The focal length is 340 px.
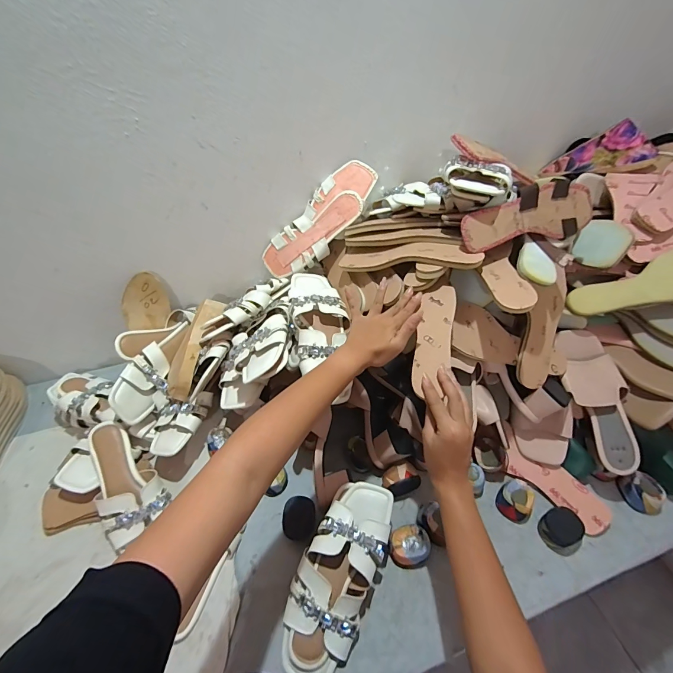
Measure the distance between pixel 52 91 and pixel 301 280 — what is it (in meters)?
0.415

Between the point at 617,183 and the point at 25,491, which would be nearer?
the point at 25,491

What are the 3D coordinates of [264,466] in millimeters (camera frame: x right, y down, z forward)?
(-69, 125, 327)

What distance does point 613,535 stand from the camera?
561 mm

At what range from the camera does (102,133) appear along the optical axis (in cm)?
49.5

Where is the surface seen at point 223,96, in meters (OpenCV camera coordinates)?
(-0.168, -0.358, 0.510)

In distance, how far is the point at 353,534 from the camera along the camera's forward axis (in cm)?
47.9

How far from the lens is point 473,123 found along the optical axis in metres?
0.646

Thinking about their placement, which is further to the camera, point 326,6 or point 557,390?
point 557,390

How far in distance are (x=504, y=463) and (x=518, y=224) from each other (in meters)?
0.397

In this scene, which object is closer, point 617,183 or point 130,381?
point 130,381

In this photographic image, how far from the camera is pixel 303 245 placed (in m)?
0.661

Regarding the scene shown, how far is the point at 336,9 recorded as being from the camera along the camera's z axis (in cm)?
49.1

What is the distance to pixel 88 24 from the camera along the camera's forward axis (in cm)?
41.4

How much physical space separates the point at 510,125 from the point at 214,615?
952mm

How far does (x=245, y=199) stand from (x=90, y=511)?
0.591m

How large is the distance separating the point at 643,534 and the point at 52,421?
1.111 m

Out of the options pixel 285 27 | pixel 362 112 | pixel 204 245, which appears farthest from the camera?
pixel 204 245

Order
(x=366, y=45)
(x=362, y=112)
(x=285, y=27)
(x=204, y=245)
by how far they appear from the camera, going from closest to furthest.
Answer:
(x=285, y=27) < (x=366, y=45) < (x=362, y=112) < (x=204, y=245)

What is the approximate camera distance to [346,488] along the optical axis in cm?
54.1

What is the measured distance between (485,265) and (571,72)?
0.415 m

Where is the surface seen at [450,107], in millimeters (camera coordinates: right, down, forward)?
(207, -417, 622)

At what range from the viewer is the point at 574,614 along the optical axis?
105.8 cm
